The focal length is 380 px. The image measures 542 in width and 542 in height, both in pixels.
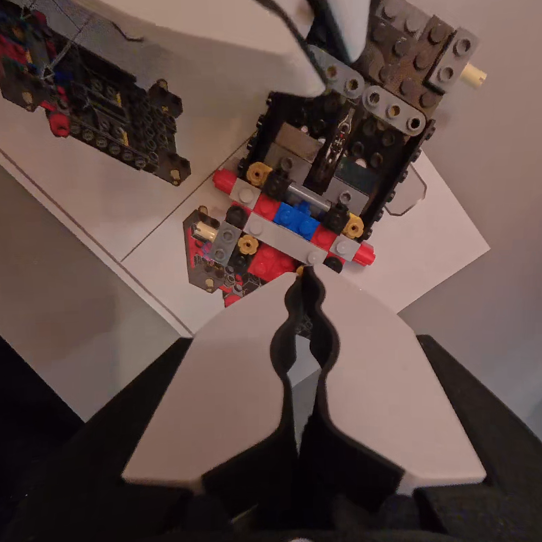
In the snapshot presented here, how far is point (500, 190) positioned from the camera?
0.472 feet

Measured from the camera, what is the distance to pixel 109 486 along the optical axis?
0.06m

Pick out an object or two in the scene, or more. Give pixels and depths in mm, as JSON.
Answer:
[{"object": "build", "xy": [77, 88], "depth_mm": 151}, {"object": "model", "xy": [315, 185], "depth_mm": 142}]

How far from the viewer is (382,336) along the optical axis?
9.1cm

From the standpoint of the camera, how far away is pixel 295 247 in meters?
0.14

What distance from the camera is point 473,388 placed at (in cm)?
7.4

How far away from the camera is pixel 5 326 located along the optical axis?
7.30 inches

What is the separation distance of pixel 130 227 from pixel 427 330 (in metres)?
0.14

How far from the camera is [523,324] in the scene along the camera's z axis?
157 millimetres

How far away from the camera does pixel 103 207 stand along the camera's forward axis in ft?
0.54

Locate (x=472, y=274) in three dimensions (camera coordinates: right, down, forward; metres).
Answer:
(0.088, 0.003, 0.154)

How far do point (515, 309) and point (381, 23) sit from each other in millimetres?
124

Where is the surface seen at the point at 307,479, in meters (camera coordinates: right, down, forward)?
(0.020, 0.110, 0.185)
